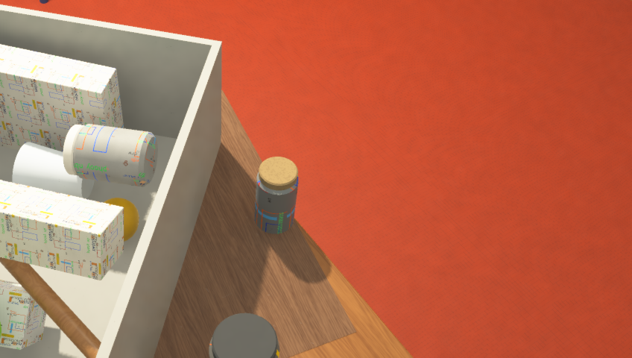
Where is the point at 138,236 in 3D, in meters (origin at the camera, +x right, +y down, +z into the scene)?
(-0.273, 0.088, 1.149)

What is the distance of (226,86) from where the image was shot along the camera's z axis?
2.341 meters

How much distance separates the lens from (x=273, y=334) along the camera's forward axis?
89.8cm

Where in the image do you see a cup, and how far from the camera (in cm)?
(48, 171), 112.1 cm

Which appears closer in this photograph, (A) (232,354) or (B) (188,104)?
(A) (232,354)

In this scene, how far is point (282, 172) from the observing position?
1.106m

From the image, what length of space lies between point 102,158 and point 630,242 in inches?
62.10

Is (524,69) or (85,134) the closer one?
(85,134)

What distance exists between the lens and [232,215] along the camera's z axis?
119.7 centimetres

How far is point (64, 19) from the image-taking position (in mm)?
1137

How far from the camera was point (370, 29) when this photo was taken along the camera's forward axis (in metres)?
2.614

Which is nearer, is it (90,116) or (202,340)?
(202,340)

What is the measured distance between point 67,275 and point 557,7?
7.519 feet

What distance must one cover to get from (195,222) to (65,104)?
10.54 inches

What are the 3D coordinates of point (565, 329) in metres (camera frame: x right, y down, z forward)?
(0.626, 0.377, 1.871)

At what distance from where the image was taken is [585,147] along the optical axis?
2.323 m

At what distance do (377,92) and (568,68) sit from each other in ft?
2.322

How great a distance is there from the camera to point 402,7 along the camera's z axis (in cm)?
272.0
